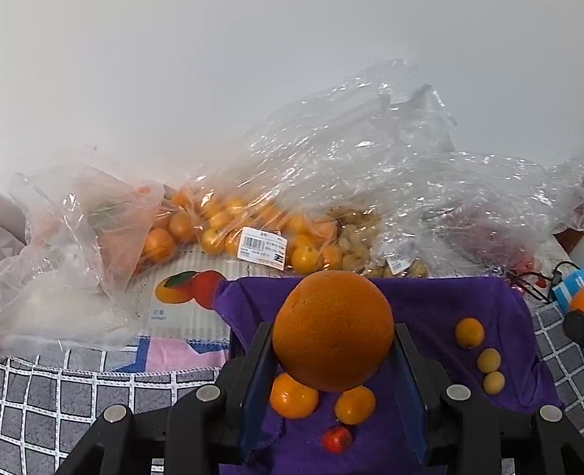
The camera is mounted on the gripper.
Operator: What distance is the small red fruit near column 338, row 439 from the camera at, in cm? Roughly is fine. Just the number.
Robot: 22
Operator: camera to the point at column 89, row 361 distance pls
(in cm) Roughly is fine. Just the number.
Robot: 25
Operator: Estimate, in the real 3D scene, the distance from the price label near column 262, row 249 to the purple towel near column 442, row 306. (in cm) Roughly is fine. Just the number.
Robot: 21
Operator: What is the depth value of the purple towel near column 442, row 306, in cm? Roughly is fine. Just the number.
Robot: 33
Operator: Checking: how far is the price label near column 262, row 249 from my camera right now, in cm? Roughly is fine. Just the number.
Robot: 35
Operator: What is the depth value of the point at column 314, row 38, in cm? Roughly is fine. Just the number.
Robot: 30
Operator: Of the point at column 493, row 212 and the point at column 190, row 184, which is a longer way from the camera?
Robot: point at column 190, row 184
